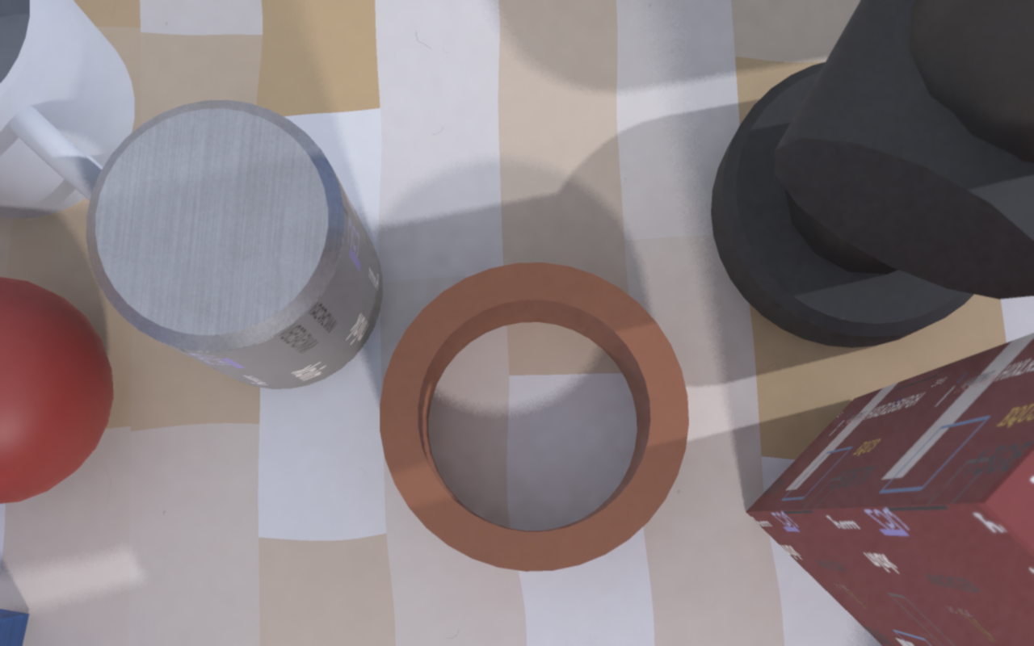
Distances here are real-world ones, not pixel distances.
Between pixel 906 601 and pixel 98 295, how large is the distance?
0.986ft

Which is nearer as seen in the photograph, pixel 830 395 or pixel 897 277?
pixel 897 277

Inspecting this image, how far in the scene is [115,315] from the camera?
1.509 ft

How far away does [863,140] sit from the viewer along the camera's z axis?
295 mm

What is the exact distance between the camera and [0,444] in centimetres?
38.9

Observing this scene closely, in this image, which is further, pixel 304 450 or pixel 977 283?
pixel 304 450

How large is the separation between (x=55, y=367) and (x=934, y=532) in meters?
0.273

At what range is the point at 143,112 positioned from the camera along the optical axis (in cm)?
47.2

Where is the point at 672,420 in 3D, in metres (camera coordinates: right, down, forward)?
(0.051, 0.032, 0.405)

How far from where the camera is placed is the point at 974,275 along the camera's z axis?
0.332m

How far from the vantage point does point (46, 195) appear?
44.7 cm

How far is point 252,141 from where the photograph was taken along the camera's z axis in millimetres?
356

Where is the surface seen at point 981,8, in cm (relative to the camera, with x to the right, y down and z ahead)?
(9.7, -6.6, 26.1)

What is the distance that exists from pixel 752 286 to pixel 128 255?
211 mm

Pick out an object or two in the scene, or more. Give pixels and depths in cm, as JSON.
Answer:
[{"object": "mug", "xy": [60, 94], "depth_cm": 40.4}]

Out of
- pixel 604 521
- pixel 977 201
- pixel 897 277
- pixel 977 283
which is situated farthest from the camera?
pixel 897 277

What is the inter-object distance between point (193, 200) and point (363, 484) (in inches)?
5.47

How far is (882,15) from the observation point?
312 mm
